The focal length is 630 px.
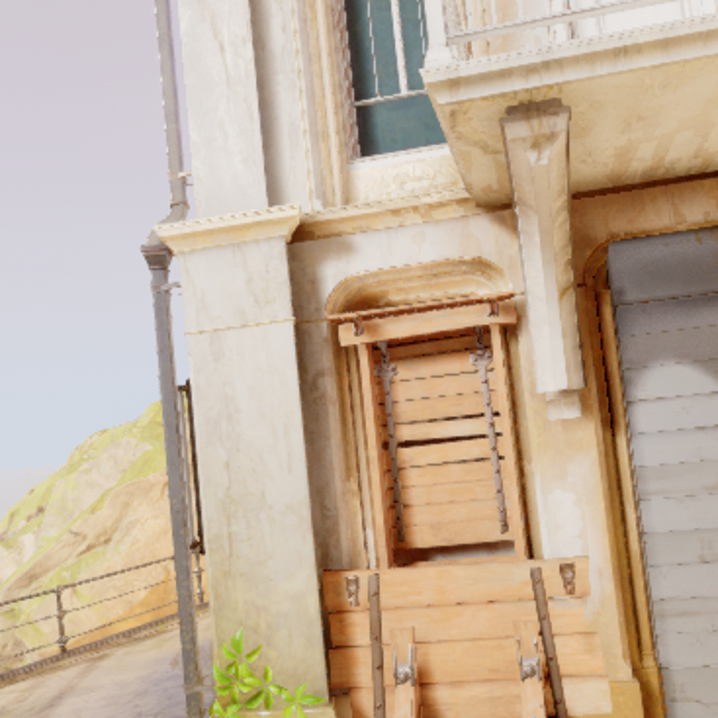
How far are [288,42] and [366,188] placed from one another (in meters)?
1.49

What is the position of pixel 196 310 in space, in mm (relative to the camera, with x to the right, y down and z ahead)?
(-1364, -416, 5775)

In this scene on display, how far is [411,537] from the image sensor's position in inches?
216

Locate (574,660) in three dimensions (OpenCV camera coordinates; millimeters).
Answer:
(1741, 2432, 4762)

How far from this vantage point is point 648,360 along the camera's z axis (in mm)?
4972

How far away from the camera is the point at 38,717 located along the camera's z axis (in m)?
7.57

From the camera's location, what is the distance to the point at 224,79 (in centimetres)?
599

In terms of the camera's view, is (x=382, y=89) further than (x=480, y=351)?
Yes

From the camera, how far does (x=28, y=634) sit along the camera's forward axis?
2893 centimetres

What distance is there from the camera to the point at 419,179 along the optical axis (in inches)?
226

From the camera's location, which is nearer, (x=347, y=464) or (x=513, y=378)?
(x=513, y=378)

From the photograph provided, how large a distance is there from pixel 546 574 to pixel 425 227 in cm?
309

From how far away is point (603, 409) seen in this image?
497 cm

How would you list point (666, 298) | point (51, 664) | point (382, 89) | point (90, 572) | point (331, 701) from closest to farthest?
point (666, 298) < point (331, 701) < point (382, 89) < point (51, 664) < point (90, 572)

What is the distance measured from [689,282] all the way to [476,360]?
6.22 feet

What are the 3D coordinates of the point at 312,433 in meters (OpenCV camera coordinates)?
(-0.37, 0.66, 5.63)

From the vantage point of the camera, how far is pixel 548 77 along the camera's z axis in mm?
3321

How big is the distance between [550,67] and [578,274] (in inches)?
82.0

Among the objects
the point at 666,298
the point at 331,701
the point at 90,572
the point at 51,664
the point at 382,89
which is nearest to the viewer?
the point at 666,298

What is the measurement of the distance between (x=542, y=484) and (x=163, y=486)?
1093 inches

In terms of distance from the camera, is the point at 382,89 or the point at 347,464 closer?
the point at 347,464

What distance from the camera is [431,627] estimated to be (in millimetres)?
5134

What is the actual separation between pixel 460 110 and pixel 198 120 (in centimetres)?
325
